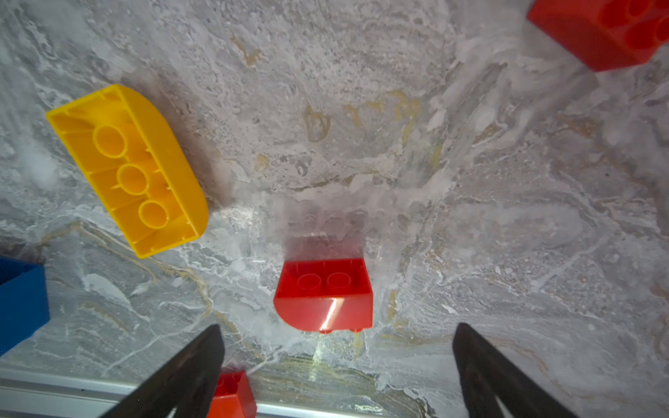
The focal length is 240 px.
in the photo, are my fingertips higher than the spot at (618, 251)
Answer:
No.
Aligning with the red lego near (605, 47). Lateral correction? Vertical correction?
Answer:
117 millimeters to the right, then 100 millimeters up.
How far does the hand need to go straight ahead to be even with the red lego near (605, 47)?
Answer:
58 millimeters.
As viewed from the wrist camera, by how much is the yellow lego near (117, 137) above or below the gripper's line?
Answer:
68 millimeters up.
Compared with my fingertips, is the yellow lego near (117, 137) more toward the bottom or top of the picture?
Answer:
Top.
